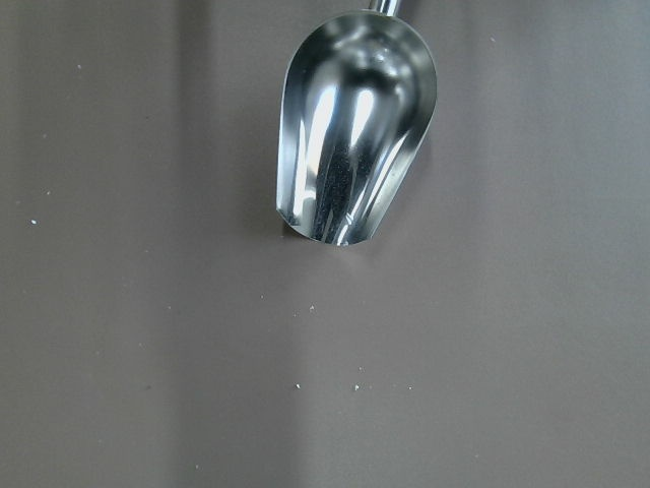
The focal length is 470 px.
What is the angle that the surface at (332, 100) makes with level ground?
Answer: 5 deg.
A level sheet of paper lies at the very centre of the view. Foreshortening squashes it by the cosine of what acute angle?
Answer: 4 deg.
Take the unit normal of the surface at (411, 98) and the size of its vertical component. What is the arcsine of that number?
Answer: 66 deg.
